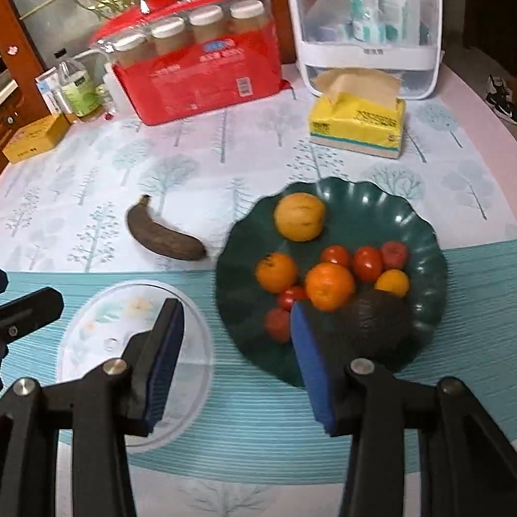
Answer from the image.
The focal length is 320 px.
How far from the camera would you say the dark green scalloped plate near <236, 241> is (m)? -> 0.338
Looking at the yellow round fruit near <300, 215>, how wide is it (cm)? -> 5.3
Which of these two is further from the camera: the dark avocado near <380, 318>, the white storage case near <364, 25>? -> white storage case
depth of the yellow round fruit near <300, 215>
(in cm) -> 30.9
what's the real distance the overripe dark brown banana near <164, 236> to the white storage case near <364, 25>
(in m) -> 0.434
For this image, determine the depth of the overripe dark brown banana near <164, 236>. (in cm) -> 35.5
